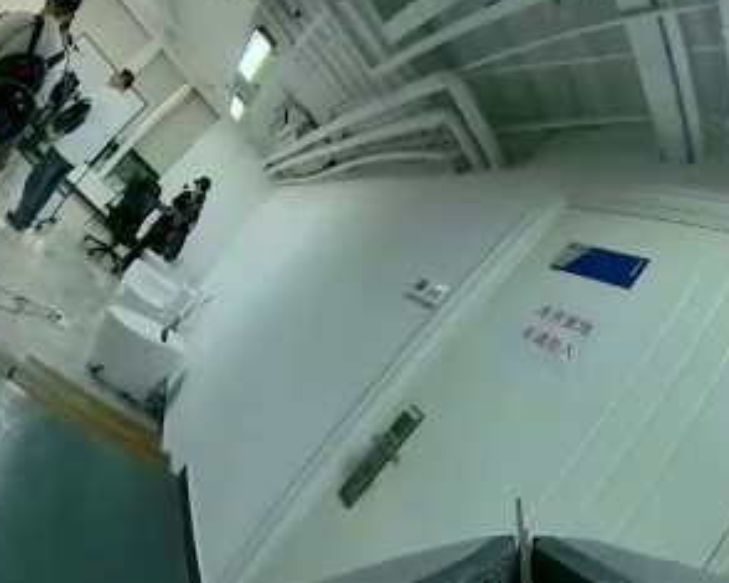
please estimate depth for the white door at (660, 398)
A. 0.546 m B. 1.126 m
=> A.
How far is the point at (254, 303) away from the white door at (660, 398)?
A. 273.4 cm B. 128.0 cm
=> A.
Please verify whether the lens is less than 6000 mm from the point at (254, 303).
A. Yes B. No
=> A.
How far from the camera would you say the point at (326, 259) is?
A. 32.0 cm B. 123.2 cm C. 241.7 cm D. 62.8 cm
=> C.
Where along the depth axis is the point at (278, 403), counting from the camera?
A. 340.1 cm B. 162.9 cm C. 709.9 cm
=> B.
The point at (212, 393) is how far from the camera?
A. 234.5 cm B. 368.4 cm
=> A.
